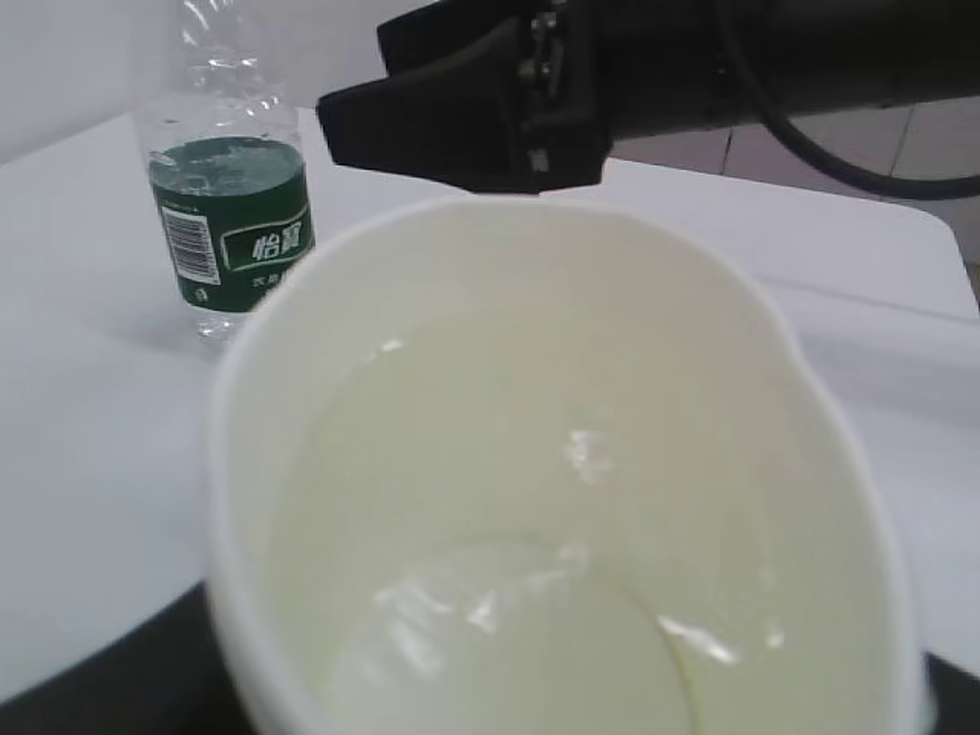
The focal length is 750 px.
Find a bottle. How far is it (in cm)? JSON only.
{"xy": [216, 118], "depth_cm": 26.5}
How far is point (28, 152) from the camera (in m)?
0.516
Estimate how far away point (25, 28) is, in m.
0.488
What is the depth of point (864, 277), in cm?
39.3
